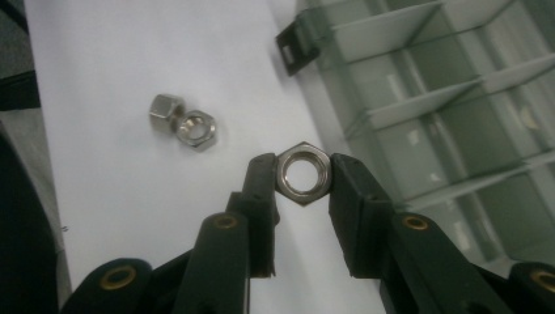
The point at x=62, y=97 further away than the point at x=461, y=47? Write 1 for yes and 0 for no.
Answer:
1
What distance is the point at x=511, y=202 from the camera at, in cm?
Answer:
15 centimetres
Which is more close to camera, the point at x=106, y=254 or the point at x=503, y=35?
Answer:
the point at x=106, y=254
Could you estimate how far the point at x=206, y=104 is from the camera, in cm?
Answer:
18 centimetres
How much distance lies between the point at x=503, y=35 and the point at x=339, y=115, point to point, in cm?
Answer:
13 centimetres
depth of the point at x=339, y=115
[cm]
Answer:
17 centimetres
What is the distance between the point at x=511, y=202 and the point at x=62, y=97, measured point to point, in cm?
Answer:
26 centimetres
